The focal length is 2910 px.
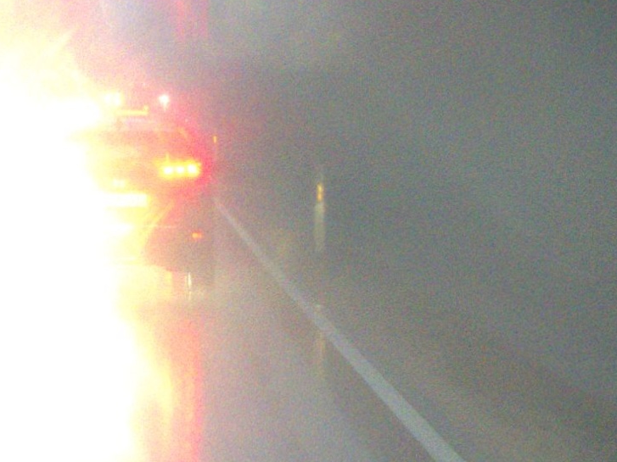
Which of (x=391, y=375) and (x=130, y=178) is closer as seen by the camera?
(x=391, y=375)

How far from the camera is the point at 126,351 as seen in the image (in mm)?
25162

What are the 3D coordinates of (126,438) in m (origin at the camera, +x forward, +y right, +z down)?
(24.91, -1.56, 1.77)

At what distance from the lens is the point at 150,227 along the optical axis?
24.9 meters

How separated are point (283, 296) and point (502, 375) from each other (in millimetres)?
6927

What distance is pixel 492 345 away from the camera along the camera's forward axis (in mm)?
21468

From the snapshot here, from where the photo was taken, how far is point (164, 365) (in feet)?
82.1

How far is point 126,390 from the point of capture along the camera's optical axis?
82.1 ft

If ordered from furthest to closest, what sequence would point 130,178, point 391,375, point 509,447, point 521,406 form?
point 130,178
point 391,375
point 521,406
point 509,447

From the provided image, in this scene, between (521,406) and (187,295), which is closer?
(521,406)

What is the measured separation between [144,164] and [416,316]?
2.71 m

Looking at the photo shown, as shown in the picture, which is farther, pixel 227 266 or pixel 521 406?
pixel 227 266

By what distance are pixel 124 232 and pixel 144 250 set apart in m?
0.24

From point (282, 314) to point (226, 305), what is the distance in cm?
48

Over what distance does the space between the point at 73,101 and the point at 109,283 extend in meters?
1.59

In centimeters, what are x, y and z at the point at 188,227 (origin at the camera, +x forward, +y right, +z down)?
(2499, -103, -3)

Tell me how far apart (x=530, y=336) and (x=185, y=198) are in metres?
4.79

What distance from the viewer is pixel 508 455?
46.8ft

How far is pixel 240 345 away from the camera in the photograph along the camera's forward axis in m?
25.2

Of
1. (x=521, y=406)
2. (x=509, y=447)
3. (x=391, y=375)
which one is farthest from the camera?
(x=391, y=375)

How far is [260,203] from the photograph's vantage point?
2506 centimetres

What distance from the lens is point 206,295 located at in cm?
2505

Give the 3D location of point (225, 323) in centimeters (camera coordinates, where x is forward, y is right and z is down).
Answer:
(2505, -72, 79)
